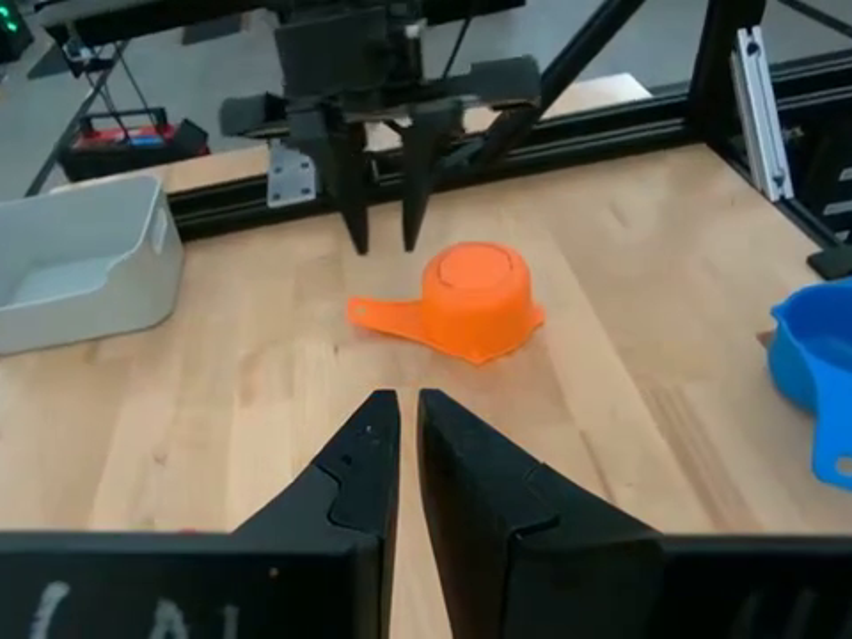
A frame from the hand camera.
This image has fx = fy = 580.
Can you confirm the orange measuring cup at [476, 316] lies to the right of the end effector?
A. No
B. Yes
B.

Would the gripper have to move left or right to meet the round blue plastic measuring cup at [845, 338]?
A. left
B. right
B.

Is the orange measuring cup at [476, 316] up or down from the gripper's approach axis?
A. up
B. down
B.

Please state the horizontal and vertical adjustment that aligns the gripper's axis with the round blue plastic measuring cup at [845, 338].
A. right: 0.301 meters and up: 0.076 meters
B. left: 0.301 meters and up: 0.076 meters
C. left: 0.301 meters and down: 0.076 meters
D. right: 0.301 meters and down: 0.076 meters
D.

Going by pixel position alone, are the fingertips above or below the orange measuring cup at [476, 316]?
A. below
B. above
A.

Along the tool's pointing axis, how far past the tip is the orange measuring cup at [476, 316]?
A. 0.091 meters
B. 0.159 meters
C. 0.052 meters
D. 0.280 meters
D.

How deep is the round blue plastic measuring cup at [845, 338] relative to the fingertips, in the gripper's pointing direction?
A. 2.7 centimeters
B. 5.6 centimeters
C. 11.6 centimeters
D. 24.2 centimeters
D.

